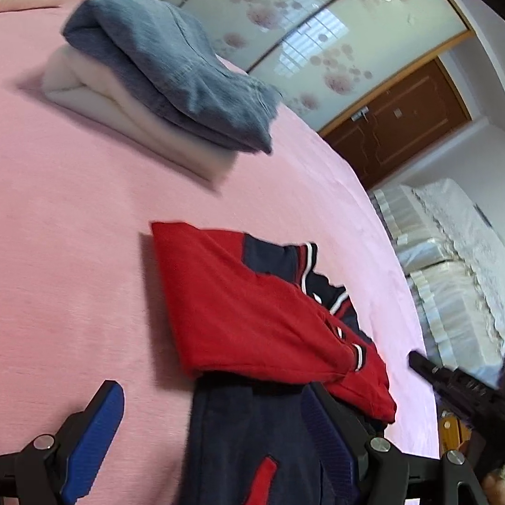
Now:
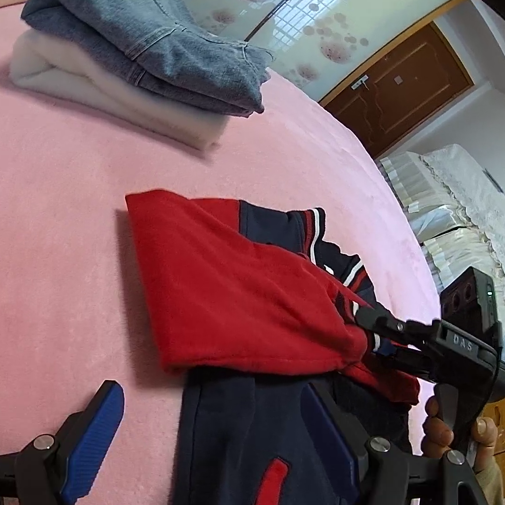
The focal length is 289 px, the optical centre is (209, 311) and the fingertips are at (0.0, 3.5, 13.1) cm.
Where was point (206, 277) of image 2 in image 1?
[220, 303]
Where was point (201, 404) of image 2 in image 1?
[208, 406]
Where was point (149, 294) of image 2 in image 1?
[172, 311]
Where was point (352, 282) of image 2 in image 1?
[337, 310]
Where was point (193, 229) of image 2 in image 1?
[208, 259]
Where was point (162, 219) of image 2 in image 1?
[183, 249]
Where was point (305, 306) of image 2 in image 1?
[304, 326]
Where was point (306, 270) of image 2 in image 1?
[299, 297]
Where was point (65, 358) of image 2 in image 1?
[99, 360]
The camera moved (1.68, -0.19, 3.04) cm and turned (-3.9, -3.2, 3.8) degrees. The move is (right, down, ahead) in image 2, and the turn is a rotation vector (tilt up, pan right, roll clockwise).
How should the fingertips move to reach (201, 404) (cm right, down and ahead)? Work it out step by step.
Match in image 1: (208, 406)
Lens distortion: small
Corrected for the turn = (208, 406) rotated by (3.9, 3.2, -3.8) degrees = (230, 384)
Shift in x = 230 - 201 = 29 px
Pixels from centre = 230 - 209 = 21 px
Depth = (focal length * move right - pixels from centre * move ahead) / shift = (289 * 1.68 - 21 * 3.04) / 29 = (485.52 - 63.84) / 29 = 421.68 / 29 = 14.5 cm
Right of the camera ~ -0.4 cm
Down from the camera ~ 4.9 cm
From the fingertips = (right, down, depth) - fingertips = (-0.4, 4.9, 14.5) - (0.0, 3.5, 13.1) = (-0.4, 1.4, 1.4) cm
Is that point where the fingertips would close? maybe
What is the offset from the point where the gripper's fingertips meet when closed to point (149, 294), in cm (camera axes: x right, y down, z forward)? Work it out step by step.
Match in image 1: (172, 311)
Lens distortion: small
Corrected for the turn = (172, 311) rotated by (3.9, 3.2, -3.8) degrees = (188, 293)
Shift in x = 188 - 149 = 39 px
Pixels from centre = 188 - 209 = -21 px
Depth = (focal length * move right - pixels from centre * move ahead) / shift = (289 * 1.68 - (-21) * 3.04) / 39 = (485.52 - (-63.84)) / 39 = 549.36 / 39 = 14.1 cm
Right of the camera = (x - centre x) * depth / focal length = (149 - 209) * 14.1 / 289 = -2.9 cm
Down from the camera = (y - centre y) * depth / focal length = (294 - 311) * 14.1 / 289 = -0.8 cm
From the fingertips = (right, down, depth) - fingertips = (-2.9, -0.8, 14.1) - (0.0, 3.5, 13.1) = (-2.9, -4.3, 1.0) cm
Is that point where the fingertips would close? no
